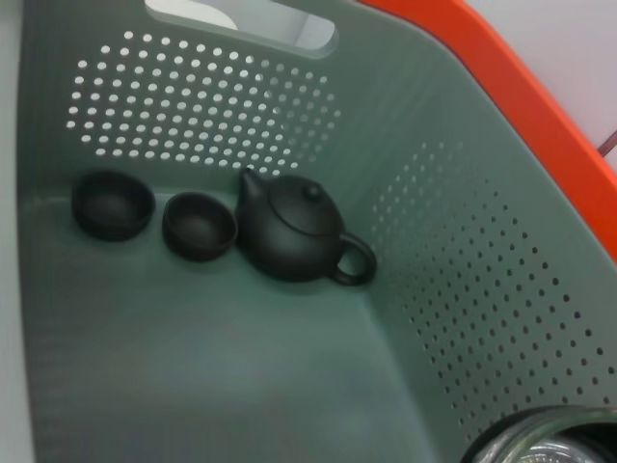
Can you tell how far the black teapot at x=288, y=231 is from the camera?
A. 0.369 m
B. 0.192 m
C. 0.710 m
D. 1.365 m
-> A. 0.369 m
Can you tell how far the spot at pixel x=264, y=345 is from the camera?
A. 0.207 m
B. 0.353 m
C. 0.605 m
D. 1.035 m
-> B. 0.353 m
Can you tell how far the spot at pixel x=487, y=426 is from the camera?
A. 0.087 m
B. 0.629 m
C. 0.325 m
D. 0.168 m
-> C. 0.325 m
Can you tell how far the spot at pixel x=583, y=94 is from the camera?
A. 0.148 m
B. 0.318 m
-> B. 0.318 m
